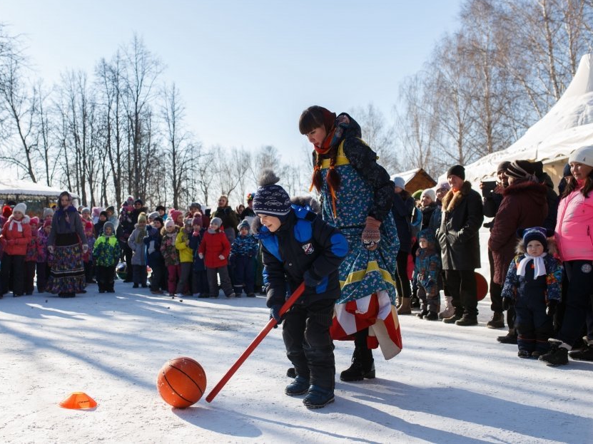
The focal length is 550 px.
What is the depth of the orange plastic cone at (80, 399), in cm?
372.9
